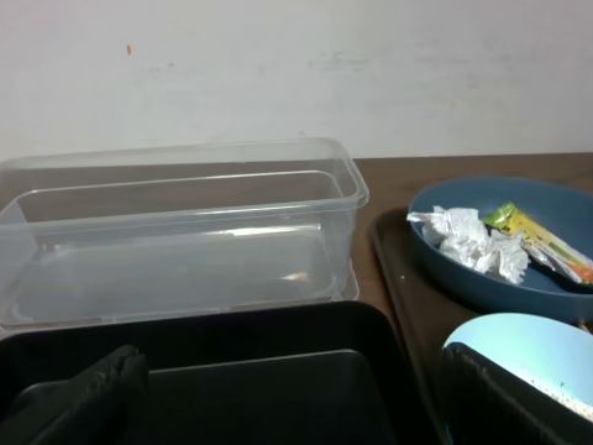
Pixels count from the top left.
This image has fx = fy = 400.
How far must the end effector travel sideways and vertically to aim directly at the black tray located at [278, 376]?
1: left 0 inches / down 6 inches
2: left 0 inches / up 6 inches
-> 1: left 0 inches / down 6 inches
How far must the fingertips go to be at the yellow-green snack wrapper located at [550, 251]?
1: 24 inches
2: 41 inches
3: 14 inches
4: 70 inches
-> 3: 14 inches
What depth would a depth sensor at the camera report for the light-blue bowl located at [547, 351]?
1: 10 inches
2: 7 inches
-> 1: 10 inches
How far is the light-blue bowl located at [547, 351] displaced sideways from the gripper fingers?
1: left 7 inches
2: right 7 inches
-> 2: right 7 inches
